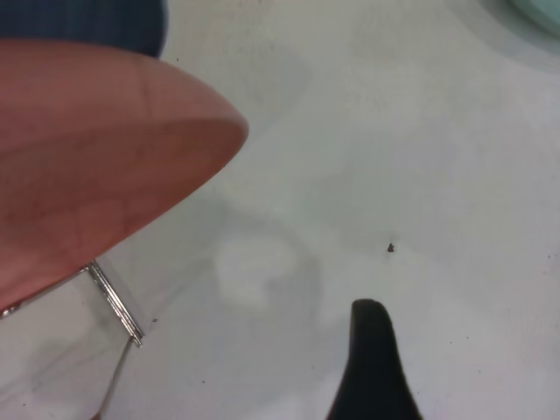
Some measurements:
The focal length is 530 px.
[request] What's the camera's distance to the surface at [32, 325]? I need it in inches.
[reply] 9.3
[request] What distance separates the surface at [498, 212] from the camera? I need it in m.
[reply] 0.316
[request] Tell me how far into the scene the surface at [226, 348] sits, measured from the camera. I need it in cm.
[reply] 26.2
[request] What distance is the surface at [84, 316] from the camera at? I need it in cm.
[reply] 24.3
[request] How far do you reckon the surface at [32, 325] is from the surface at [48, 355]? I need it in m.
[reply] 0.015
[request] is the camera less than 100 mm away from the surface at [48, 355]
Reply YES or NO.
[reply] NO
